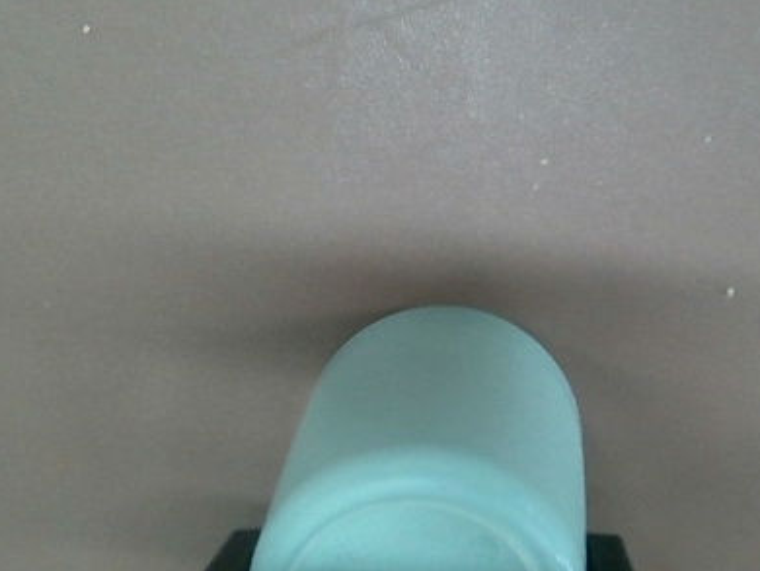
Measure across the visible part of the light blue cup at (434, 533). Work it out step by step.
Real span ≈ 5.4 cm
Endpoints: (262, 533), (583, 533)
Span in the image = 583 − 262 = 321 px
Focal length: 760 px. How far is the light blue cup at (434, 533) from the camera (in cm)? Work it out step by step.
Distance = focal length × real span ÷ span in the image = 760 × 5.4 ÷ 321 = 12.8 cm
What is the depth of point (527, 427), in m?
0.146
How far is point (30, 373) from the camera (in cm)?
20.0
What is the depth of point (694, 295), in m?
0.197
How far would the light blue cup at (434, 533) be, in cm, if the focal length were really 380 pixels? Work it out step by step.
Distance = focal length × real span ÷ span in the image = 380 × 5.4 ÷ 321 = 6.4 cm
